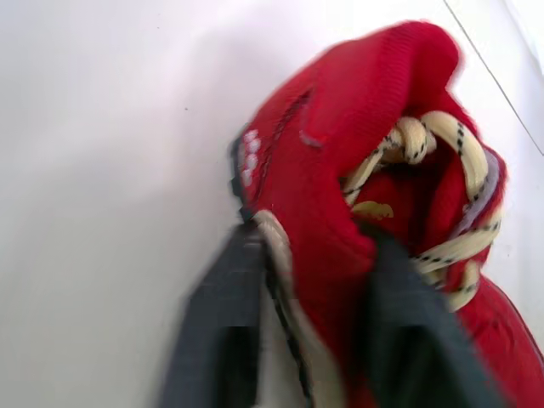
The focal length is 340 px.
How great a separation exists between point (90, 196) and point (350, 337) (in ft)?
0.237

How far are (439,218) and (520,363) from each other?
0.178 feet

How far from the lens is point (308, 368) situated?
0.078 metres

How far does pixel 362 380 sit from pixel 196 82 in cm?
9.6

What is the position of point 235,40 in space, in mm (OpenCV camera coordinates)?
(-14, -58, 121)

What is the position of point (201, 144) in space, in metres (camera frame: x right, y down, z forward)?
(-0.022, -0.018, 0.105)

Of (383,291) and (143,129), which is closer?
(383,291)

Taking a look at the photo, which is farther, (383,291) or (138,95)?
(138,95)

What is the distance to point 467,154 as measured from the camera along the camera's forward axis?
0.241 ft

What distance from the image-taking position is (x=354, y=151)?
68 mm

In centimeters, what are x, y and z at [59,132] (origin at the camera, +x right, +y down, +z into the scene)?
(-5.5, -1.8, 8.5)

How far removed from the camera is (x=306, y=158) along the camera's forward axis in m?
0.070

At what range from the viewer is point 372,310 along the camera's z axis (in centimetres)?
6.4

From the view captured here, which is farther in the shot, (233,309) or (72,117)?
(72,117)

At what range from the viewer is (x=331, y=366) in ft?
0.244

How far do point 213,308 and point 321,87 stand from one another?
5.1 cm

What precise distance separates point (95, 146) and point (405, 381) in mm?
90

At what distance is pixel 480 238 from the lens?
7.2cm

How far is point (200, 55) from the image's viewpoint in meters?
0.111

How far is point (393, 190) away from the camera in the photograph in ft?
0.290

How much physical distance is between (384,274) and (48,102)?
0.297 feet
